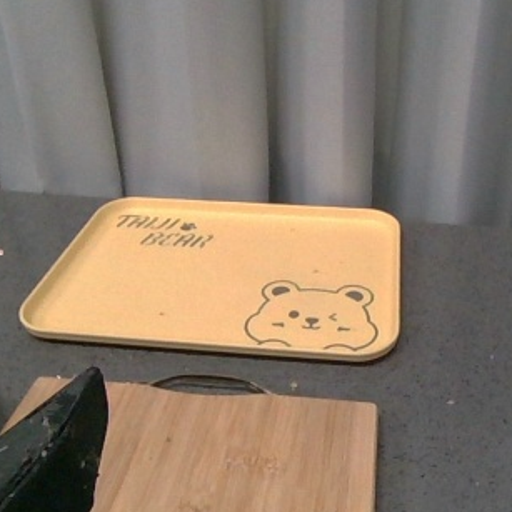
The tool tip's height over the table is 10.3 inches.
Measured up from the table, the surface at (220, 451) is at 0.8 inches.
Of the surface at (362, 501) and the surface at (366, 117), the surface at (366, 117) is higher.
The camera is 13.0 inches above the table.
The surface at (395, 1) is 8.4 inches above the table.
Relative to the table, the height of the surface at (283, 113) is 4.1 inches.
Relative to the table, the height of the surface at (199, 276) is 0.0 inches.
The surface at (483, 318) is 0.0 inches above the table.
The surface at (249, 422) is 0.7 inches above the table.
